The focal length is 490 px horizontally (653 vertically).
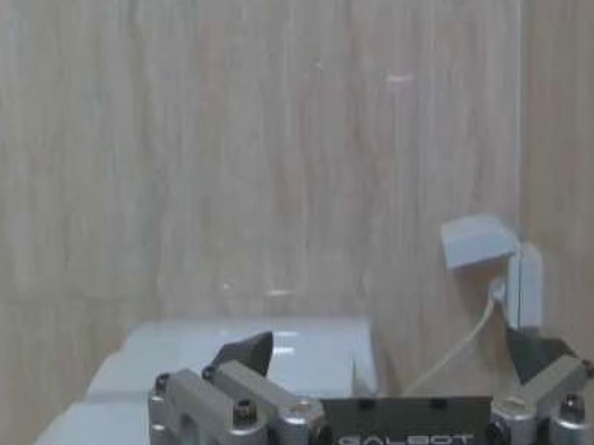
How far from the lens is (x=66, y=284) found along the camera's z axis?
3.396 feet

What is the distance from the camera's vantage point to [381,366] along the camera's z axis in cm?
91.0

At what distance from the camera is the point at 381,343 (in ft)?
2.978

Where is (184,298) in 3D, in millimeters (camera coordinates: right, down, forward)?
(-212, 109, 989)

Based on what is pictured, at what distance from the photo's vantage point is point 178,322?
94.7cm

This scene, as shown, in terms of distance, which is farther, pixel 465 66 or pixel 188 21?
pixel 188 21

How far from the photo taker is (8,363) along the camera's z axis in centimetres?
108.5

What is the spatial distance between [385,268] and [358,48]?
30.7cm

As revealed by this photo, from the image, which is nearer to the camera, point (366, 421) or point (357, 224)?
point (366, 421)

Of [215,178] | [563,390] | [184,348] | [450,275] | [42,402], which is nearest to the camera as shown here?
[563,390]

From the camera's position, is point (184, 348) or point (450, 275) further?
point (450, 275)

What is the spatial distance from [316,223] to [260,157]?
13.9 cm

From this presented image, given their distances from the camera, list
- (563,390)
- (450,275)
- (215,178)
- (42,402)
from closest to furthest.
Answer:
(563,390), (450,275), (215,178), (42,402)

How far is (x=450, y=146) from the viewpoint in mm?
851

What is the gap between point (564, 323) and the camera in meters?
0.612

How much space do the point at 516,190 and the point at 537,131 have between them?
132 millimetres

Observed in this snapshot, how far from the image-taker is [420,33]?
2.757ft

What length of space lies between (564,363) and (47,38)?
1030 millimetres

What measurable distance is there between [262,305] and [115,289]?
293 millimetres

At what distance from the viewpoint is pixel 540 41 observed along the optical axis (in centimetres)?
70.5

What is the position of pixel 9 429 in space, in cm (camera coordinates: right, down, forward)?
(-57.9, 31.6, 110.1)

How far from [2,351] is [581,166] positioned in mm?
1105

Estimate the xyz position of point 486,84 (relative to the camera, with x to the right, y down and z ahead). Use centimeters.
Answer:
(34.1, -18.6, 82.6)
